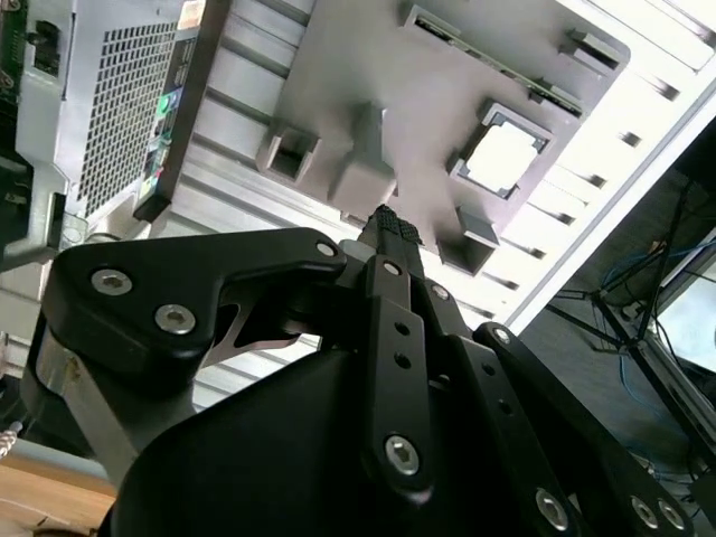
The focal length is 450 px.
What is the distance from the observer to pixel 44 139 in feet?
0.64

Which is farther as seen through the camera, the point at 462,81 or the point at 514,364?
the point at 462,81

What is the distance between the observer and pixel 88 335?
0.07m

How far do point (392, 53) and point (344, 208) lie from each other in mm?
155

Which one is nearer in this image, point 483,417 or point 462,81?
point 483,417

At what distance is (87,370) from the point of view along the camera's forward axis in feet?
0.23

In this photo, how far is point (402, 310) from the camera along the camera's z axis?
0.10m

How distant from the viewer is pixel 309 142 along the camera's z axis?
343 millimetres

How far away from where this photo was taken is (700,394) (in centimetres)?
108.3

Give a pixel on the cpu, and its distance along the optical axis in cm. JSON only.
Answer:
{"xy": [502, 154], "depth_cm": 34.0}

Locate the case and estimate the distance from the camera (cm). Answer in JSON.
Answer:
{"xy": [124, 101], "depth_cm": 24.4}

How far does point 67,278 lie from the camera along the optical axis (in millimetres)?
69

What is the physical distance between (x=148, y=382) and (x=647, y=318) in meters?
1.27

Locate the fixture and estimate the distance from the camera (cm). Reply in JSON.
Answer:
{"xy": [448, 78], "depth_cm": 32.8}

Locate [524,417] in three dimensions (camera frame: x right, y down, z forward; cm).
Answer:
(3.1, 2.8, 8.3)

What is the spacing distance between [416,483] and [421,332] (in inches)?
1.51

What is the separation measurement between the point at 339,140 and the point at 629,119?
0.747 feet

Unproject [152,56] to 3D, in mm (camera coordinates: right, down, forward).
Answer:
(-117, -121, 253)

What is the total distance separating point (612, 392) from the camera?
5.318 feet

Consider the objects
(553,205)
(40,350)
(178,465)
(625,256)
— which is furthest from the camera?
(625,256)
